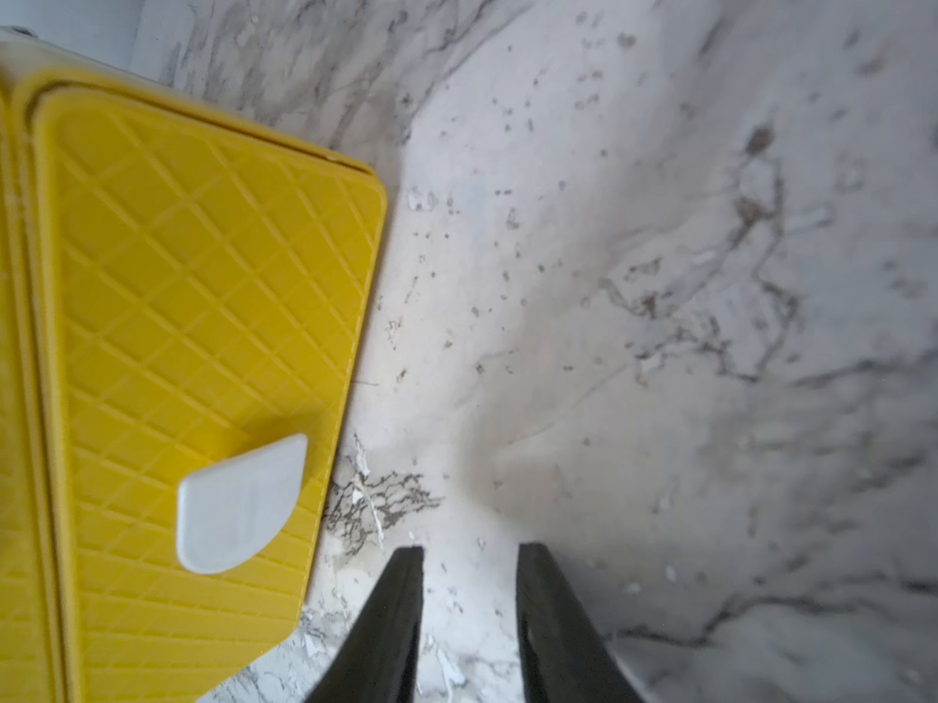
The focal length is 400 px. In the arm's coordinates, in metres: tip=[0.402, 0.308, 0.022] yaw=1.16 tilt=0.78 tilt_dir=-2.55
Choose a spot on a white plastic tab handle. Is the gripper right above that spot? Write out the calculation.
White plastic tab handle: at (239, 498)
Where the gripper would land: (494, 548)
Gap right in the image ≈ -0.057 m
Gap up in the image ≈ 0.010 m
Image right, in the arm's axes = (cos(yaw), sin(yaw)) = (cos(1.16), sin(1.16)) = (0.399, 0.917)
Image up, in the arm's axes = (-sin(yaw), cos(yaw)) = (-0.917, 0.399)
Move = gap right × image right + gap up × image up = -0.057 × (0.399, 0.917) + 0.010 × (-0.917, 0.399) = (-0.032, -0.048) m
New position = tip + move = (0.402, 0.308) + (-0.032, -0.048) = (0.370, 0.260) m
Distance to move = √((-0.032)² + (-0.048)²) = 0.058 m
Lined up (within 0.02 m)? 0.058 ≥ 0.02, so no
